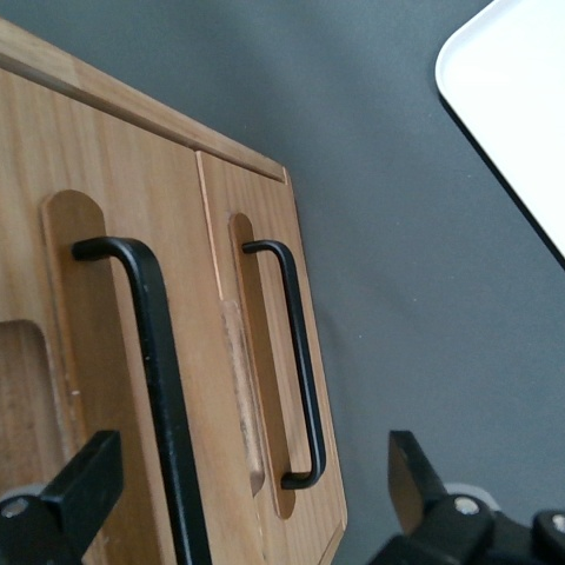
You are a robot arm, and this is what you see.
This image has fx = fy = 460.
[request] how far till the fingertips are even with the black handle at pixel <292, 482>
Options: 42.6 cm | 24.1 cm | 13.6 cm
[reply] 13.6 cm
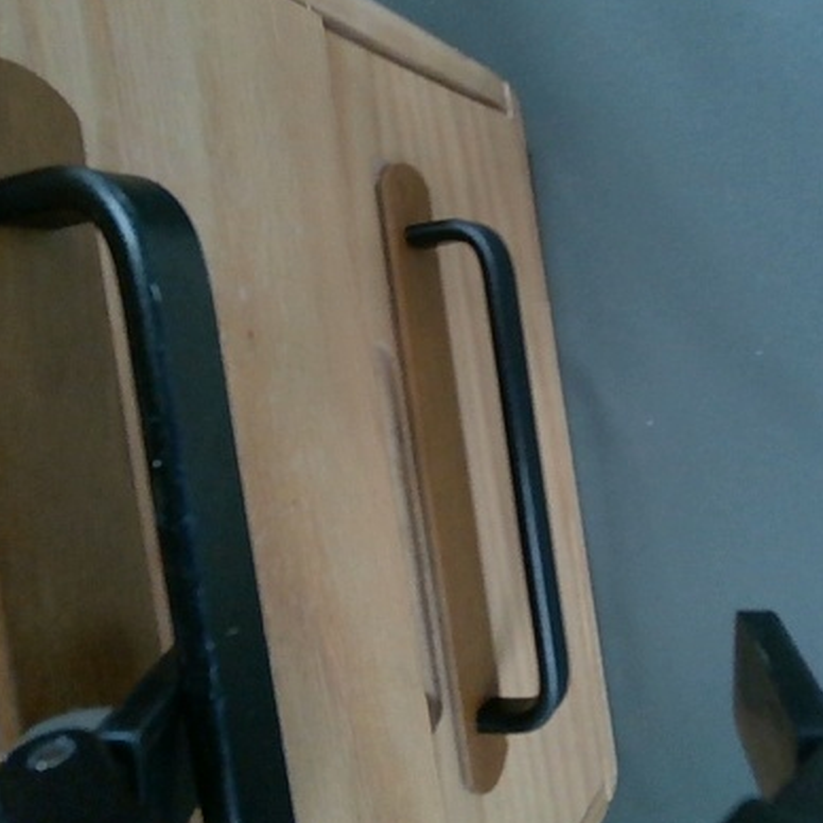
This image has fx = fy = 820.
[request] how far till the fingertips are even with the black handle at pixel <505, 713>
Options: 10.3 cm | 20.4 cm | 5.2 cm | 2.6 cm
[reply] 10.3 cm
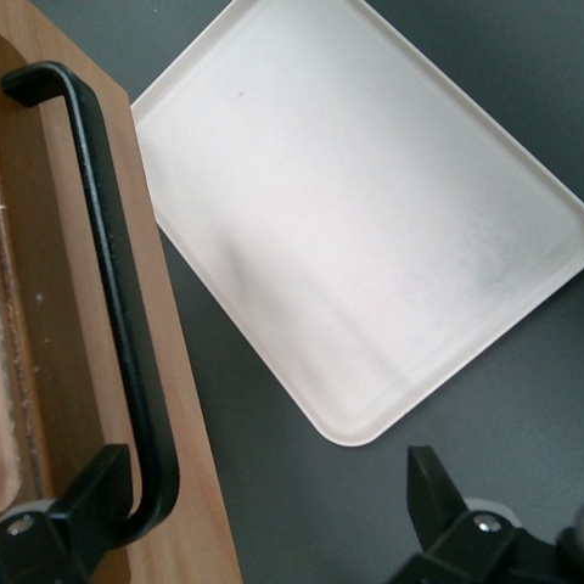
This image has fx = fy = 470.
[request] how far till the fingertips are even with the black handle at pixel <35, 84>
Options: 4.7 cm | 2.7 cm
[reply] 4.7 cm
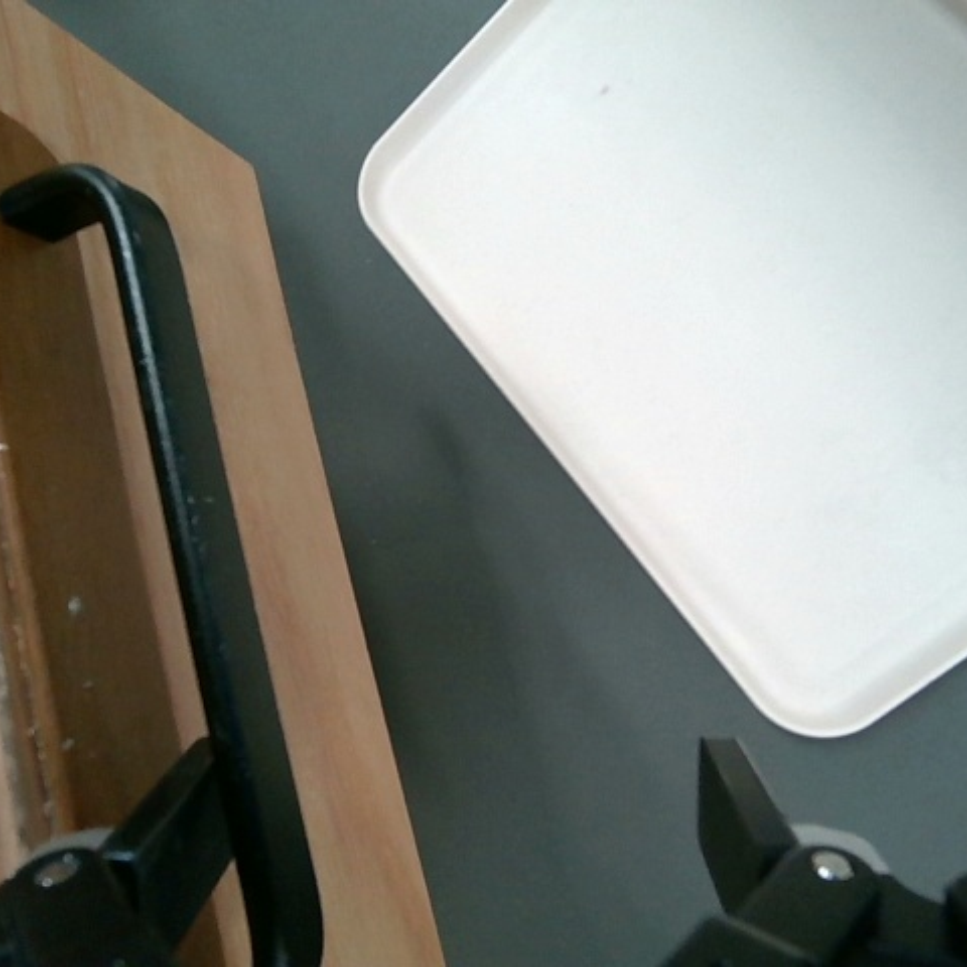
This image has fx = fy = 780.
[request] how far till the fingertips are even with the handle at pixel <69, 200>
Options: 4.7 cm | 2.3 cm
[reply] 2.3 cm
